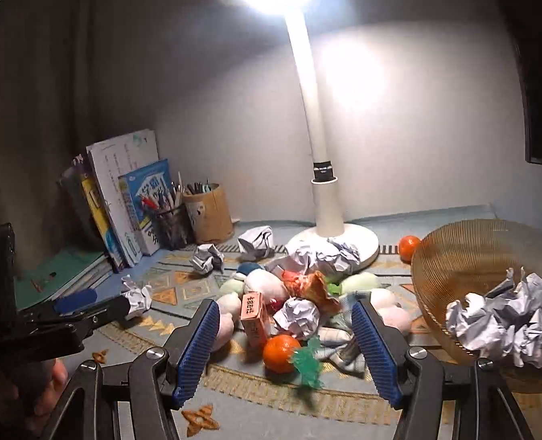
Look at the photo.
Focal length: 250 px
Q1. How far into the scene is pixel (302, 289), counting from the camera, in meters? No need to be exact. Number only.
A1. 0.26

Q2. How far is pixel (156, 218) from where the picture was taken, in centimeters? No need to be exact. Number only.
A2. 57

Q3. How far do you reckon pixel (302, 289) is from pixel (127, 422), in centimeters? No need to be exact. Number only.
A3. 25

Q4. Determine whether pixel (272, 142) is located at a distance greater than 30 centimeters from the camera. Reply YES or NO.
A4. YES

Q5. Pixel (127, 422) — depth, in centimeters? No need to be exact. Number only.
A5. 16

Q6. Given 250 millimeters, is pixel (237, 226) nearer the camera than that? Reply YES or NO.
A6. NO

